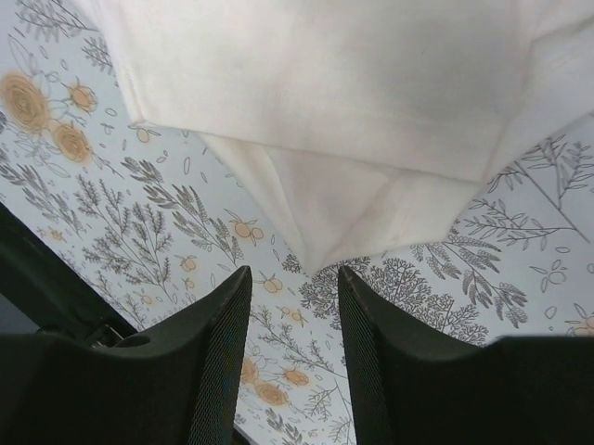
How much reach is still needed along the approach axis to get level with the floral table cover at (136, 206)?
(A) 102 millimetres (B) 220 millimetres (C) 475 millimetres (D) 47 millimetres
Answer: (A)
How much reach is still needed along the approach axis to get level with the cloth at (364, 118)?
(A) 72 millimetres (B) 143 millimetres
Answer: (A)
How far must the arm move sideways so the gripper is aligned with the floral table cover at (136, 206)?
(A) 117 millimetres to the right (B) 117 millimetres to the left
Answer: (B)
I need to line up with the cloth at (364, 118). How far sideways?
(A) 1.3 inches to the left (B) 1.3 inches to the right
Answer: (B)
